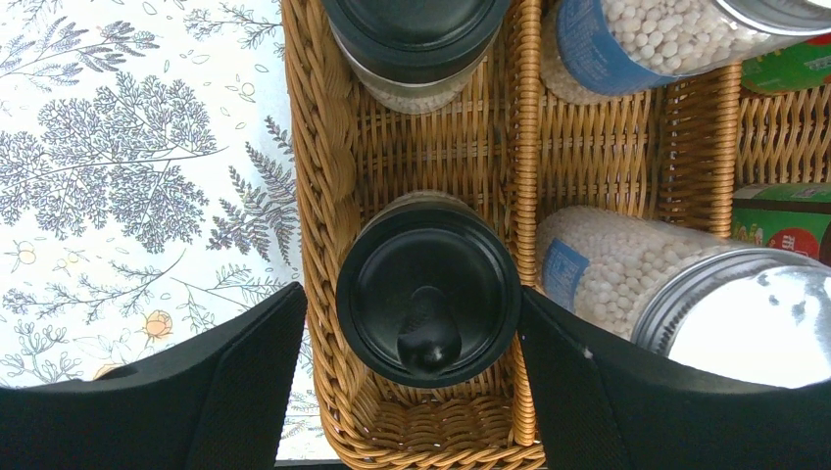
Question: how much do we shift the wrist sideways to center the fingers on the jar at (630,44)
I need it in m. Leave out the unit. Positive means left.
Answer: -0.071

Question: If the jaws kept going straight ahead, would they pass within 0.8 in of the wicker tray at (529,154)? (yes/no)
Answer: no

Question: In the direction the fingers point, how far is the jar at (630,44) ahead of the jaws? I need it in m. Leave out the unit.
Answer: 0.053

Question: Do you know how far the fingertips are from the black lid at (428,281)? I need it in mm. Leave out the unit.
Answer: 26

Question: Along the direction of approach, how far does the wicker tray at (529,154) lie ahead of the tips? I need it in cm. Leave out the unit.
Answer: 6.5

